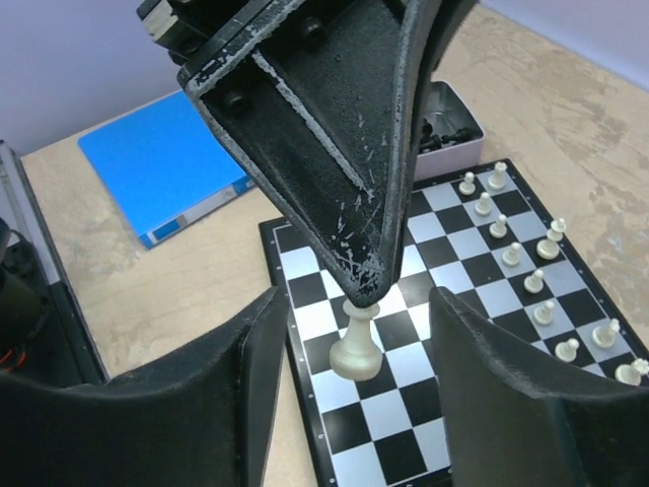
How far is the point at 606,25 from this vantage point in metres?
0.579

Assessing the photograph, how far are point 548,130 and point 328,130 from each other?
48.7 cm

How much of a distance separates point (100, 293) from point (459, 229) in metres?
0.358

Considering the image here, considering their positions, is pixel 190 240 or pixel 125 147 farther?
pixel 125 147

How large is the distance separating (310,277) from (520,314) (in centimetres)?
18.9

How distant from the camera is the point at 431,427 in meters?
0.322

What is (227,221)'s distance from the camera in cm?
48.5

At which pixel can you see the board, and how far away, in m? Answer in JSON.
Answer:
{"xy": [401, 425], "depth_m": 0.326}

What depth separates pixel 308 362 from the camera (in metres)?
0.364

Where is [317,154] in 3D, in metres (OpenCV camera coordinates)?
(-0.002, -0.026, 0.129)

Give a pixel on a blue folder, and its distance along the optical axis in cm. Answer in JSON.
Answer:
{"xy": [163, 167], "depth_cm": 52.8}

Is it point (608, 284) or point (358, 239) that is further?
point (608, 284)

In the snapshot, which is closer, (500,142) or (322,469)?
(322,469)

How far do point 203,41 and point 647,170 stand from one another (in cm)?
52.3

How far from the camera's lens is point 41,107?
589 mm

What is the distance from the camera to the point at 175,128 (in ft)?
1.880

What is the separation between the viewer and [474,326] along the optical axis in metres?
0.102

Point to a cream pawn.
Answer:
(357, 350)

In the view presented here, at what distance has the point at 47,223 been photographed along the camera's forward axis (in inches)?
20.19

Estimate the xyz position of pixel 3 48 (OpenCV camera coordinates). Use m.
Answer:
(-0.361, -0.220, 0.530)
